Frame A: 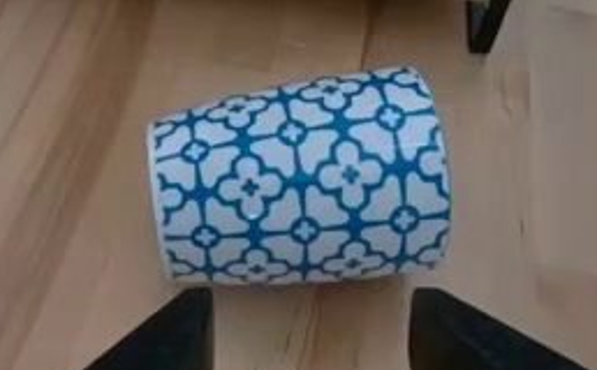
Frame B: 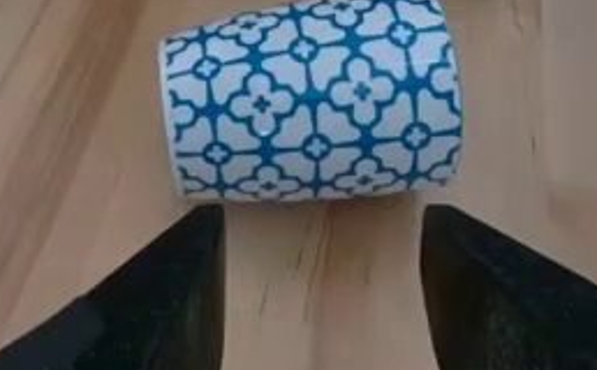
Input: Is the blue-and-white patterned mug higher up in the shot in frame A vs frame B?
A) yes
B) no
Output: B
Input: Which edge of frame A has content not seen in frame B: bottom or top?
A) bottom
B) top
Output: B
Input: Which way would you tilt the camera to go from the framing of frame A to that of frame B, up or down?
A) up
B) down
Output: B
